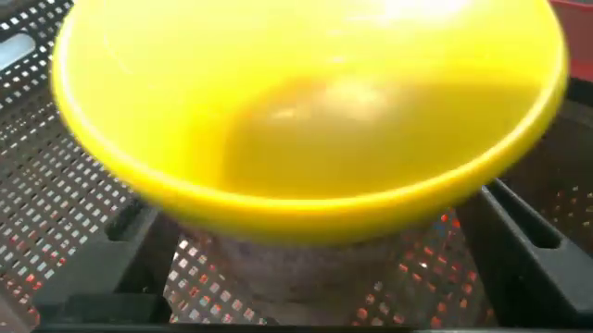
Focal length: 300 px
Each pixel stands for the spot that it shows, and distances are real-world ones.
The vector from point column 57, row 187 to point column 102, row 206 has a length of 5.2 centimeters.
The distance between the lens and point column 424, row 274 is 22.6 centimeters.
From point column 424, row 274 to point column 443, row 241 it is 2.9 centimeters.
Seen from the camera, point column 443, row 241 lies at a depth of 23.3 centimeters.
